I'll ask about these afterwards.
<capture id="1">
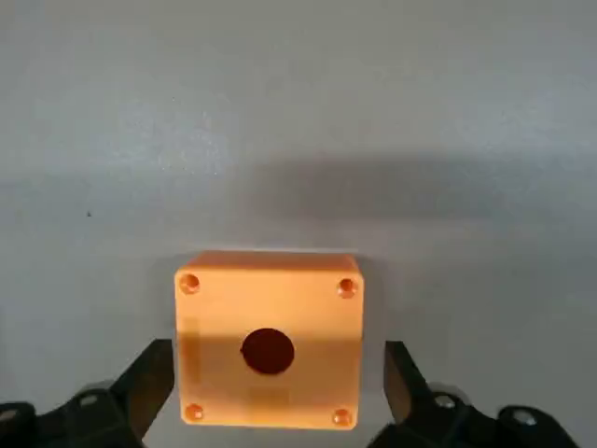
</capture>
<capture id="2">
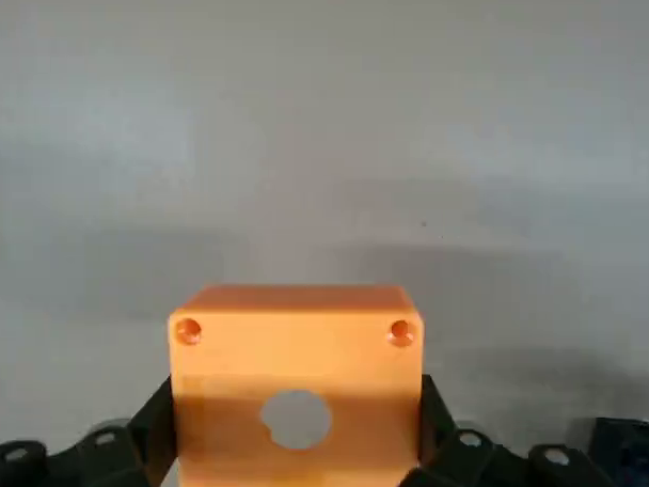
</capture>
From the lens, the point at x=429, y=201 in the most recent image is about 13.0 in away.
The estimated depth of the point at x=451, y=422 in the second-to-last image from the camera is 3.5 in.
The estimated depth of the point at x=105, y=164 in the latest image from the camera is 12.6 in.
